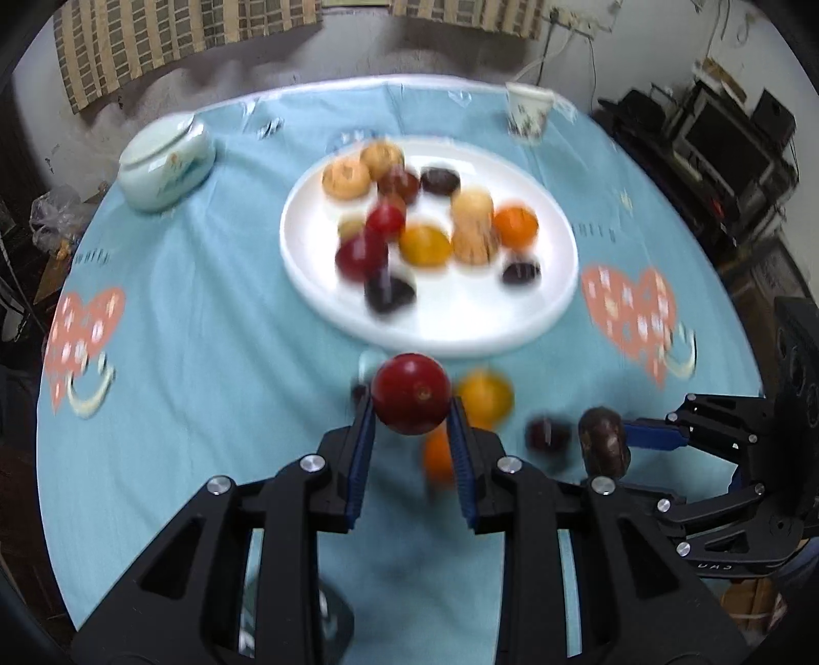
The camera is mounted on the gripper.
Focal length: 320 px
[INFO] the red tomato near (410, 389) width across (millimeters): 29
[INFO] the red tomato near (410, 389) or the orange near (516, 222) nearer camera: red tomato
